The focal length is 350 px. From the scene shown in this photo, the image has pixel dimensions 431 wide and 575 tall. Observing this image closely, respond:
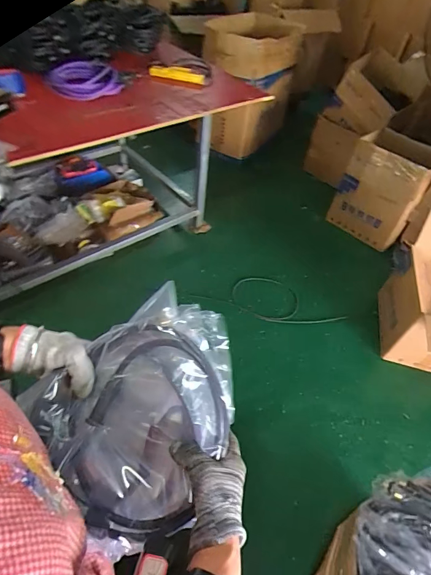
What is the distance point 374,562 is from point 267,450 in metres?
0.709

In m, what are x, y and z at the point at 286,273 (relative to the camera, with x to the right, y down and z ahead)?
(0.385, -0.078, 1.919)

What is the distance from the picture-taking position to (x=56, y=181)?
1.895m

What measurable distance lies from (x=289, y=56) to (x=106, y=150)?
132.1cm

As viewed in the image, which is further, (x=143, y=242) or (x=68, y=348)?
(x=143, y=242)

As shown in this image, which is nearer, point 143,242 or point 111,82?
point 111,82

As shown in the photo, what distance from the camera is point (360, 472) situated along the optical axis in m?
1.290

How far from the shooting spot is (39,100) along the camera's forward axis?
1.321 meters

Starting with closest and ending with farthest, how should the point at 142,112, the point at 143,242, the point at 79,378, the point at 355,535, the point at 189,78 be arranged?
the point at 79,378
the point at 355,535
the point at 142,112
the point at 189,78
the point at 143,242

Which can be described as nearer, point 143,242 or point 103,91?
point 103,91

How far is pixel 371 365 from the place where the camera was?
5.114 feet

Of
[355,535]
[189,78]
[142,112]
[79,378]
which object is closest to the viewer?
[79,378]

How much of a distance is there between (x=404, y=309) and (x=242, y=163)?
1.452m

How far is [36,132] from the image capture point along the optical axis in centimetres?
133.7

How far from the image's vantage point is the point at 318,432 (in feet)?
4.464

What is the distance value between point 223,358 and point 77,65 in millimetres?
1434

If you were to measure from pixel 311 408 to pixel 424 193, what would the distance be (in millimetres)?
1242

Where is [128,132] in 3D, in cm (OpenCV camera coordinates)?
(-30.5, -54.2, 123.6)

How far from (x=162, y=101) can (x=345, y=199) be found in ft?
3.845

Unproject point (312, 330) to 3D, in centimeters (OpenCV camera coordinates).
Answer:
(44.7, 19.8, 163.8)

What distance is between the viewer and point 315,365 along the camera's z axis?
153.4cm

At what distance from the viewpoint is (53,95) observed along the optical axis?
1313mm

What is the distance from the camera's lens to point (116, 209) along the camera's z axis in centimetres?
170.2
